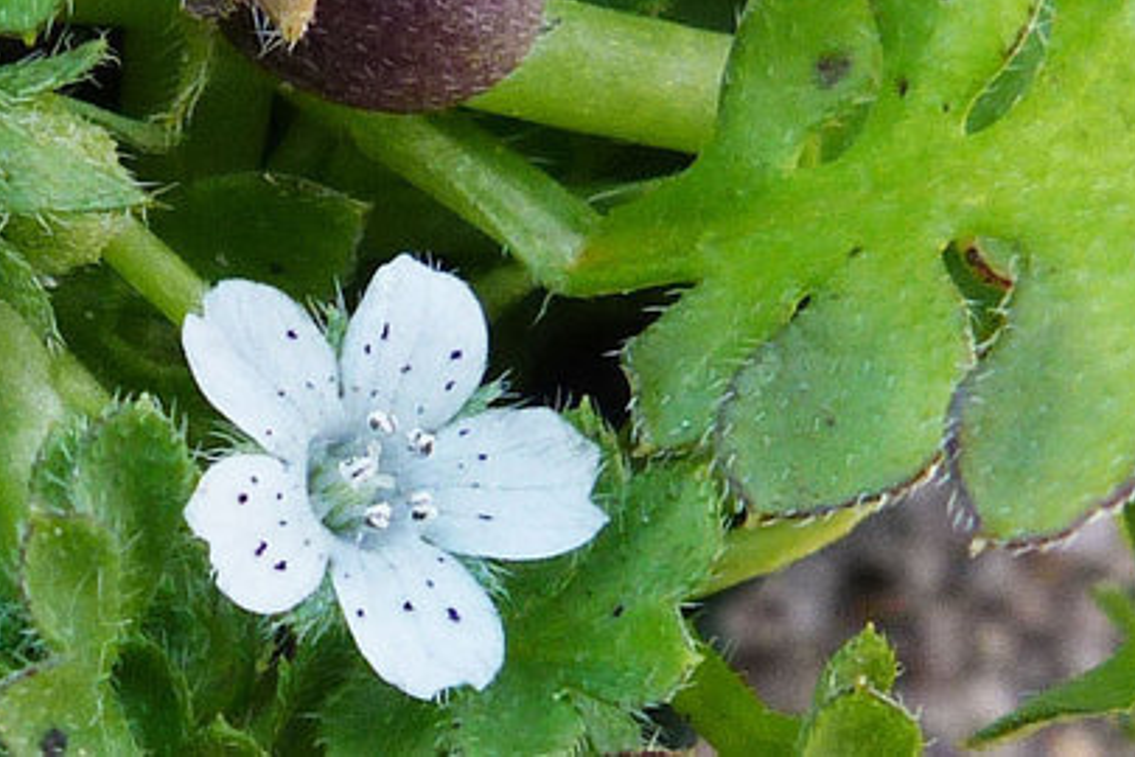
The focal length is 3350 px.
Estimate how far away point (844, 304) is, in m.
0.103
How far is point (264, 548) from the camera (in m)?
0.097
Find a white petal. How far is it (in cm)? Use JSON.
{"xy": [511, 486], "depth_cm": 10.3}
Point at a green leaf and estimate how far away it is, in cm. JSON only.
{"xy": [1080, 175], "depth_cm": 10.3}
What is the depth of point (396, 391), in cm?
10.4
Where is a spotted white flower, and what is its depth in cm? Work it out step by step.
Position in the image: (379, 469)
Opposite edges: (217, 284), (497, 671)
Size in the image = sqrt((497 - 217)^2 + (671 - 284)^2) = 478 px
Actual size ≈ 1.5 cm
Distance from the camera = focal length * actual size / size in the image = 3350 * 1.5 / 478 = 10.5 cm
